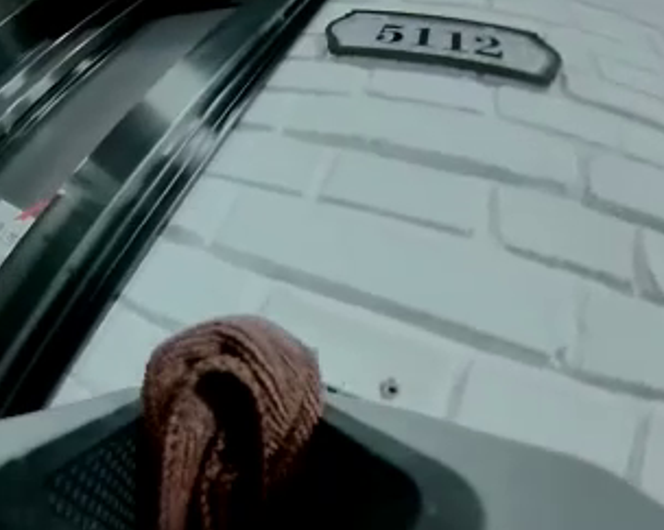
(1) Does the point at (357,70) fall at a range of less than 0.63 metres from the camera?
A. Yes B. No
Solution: A
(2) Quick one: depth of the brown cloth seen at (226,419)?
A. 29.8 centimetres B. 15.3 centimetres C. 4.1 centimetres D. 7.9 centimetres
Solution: D
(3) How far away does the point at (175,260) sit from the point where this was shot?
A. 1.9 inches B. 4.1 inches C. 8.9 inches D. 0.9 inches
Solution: C
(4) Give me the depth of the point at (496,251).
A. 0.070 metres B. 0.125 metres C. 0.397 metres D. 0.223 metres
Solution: D
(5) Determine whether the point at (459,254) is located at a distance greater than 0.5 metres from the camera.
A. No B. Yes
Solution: A
